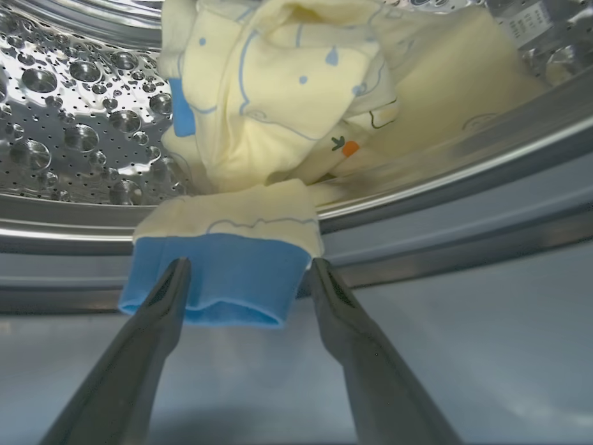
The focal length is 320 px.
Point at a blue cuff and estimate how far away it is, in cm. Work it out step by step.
Pixel: (240, 281)
Edge pixels: (208, 325), (221, 233)
Span in the image = √((221 - 208)² + (325 - 233)²) = 93 px
Physical span ≈ 3.3 cm
Depth = focal length · physical span / span in the image = 320 · 3.3 / 93 = 11.4 cm
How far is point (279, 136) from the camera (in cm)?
14.5
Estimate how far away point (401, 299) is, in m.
0.116
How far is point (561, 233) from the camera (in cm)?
9.0
